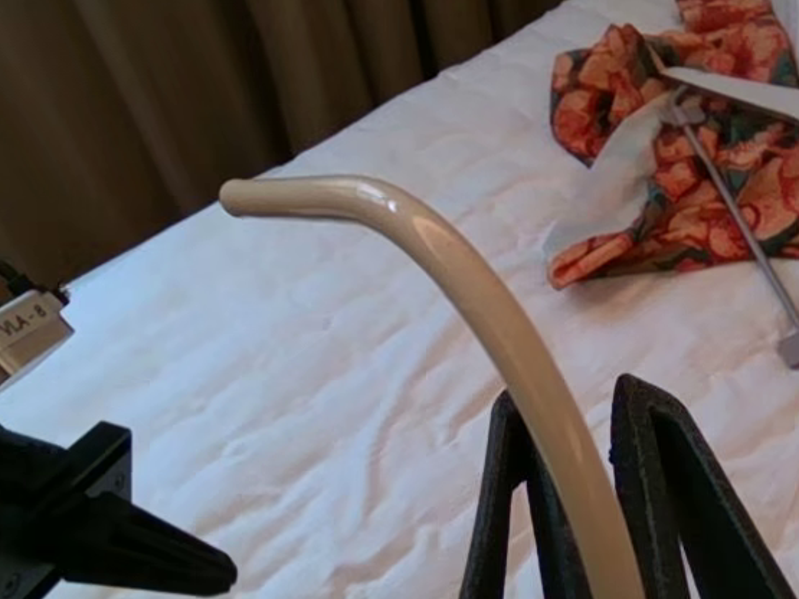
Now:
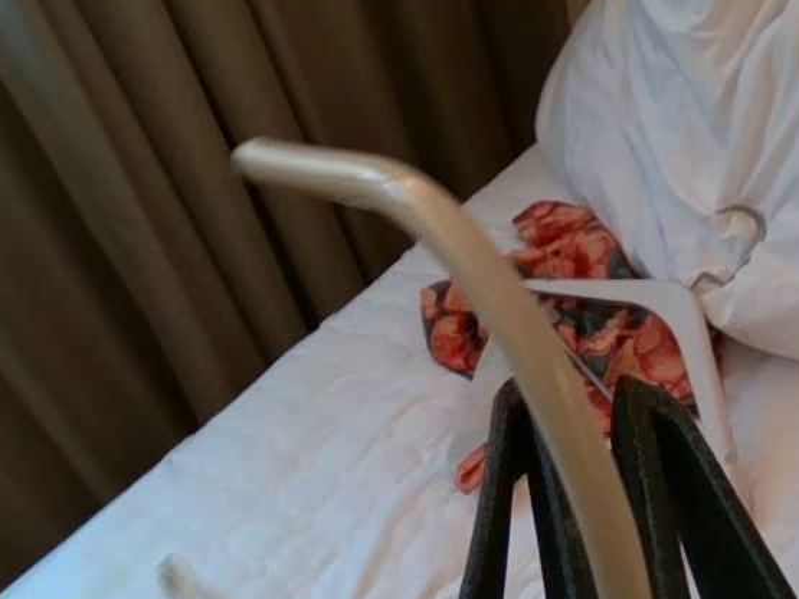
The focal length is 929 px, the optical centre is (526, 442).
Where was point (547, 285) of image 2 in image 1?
[698, 78]
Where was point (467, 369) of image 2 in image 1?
[587, 154]
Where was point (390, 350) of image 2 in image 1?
[508, 117]
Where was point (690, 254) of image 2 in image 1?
out of view
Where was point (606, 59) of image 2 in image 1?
out of view
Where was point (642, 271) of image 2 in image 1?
out of view
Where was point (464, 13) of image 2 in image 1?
out of view
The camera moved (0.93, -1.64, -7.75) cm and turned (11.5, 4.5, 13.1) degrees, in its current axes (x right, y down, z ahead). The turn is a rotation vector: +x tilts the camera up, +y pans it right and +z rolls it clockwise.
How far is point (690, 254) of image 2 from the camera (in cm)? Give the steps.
In image 1: out of view, so can't triangulate
Depth ≈ 94.5 cm
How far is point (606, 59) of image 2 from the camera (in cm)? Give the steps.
In image 1: out of view, so can't triangulate
Depth ≈ 114.0 cm
